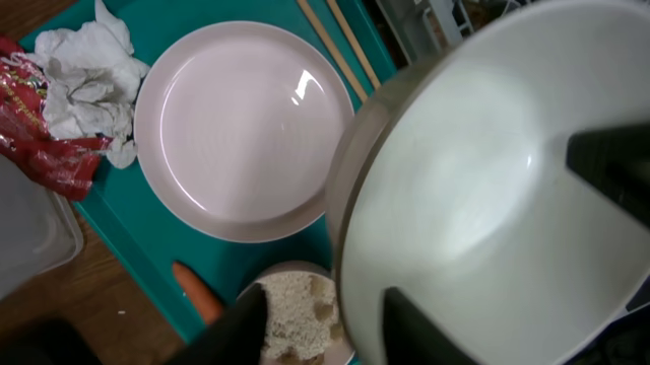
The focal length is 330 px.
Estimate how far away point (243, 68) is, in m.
0.281
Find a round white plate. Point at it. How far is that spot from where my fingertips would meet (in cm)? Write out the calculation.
Where the fingertips would meet: at (322, 300), depth ~ 9.5 cm
Round white plate: at (245, 113), depth ~ 29.1 cm
Forward = object depth - fingertip depth = 29.1 - 9.5 = 19.6 cm
Right of the fingertips ~ -7.0 cm
Down from the fingertips ~ -9.6 cm
Distance = sqrt(forward**2 + right**2 + down**2) = sqrt(19.6**2 + (-7.0)**2 + (-9.6)**2) = 22.9 cm
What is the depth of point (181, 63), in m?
0.270
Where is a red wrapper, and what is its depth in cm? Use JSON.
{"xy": [57, 162], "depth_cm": 26.1}
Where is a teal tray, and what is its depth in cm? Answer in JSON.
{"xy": [149, 239], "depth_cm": 31.5}
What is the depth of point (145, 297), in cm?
32.9
